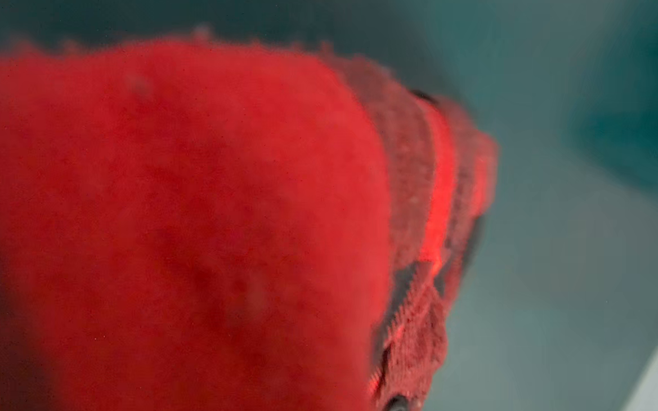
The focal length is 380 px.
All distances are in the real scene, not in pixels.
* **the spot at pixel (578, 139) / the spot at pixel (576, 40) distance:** 2.8 in
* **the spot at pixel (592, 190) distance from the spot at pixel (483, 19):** 8.0 in
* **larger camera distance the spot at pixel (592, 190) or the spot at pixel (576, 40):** the spot at pixel (592, 190)
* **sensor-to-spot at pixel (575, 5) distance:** 9.2 in
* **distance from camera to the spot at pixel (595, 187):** 12.8 in
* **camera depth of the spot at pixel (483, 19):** 7.7 in
